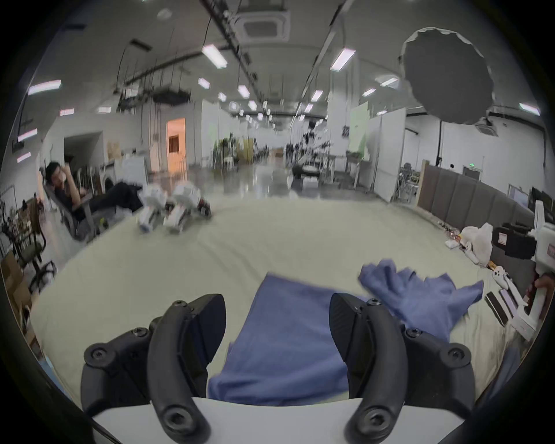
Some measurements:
1. What's the depth to point (250, 340)? Tell me briefly.
Close to 0.249 meters.
2. Check whether the distance from the camera to point (312, 255) is below 0.88 meters. True or false?
True
3. How far is point (284, 266) from me, looking through this camera? Tell me briefly.
Close to 0.457 meters.
4. What distance is point (204, 155) from the camera at? Answer in a sentence.
The camera is 5.900 meters from point (204, 155).
5. What's the z-distance of point (299, 340) from the camera? Answer in a sentence.
I'd say 0.254 meters.
6. Find the depth of point (157, 151). Answer in a sentence.
It's about 5.347 meters away.
